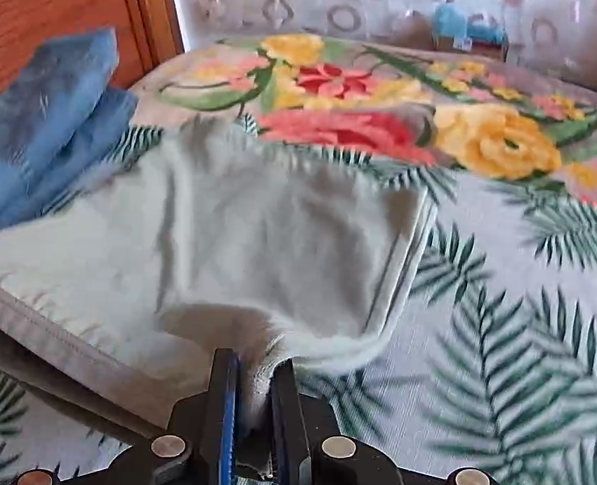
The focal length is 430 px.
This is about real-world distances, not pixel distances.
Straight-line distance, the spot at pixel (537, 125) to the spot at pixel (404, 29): 42.8 inches.
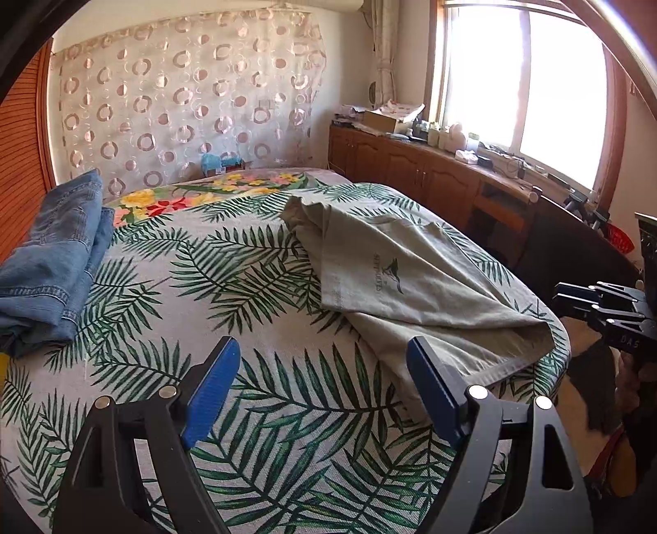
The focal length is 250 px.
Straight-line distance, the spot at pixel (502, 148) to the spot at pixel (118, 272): 77.2 inches.
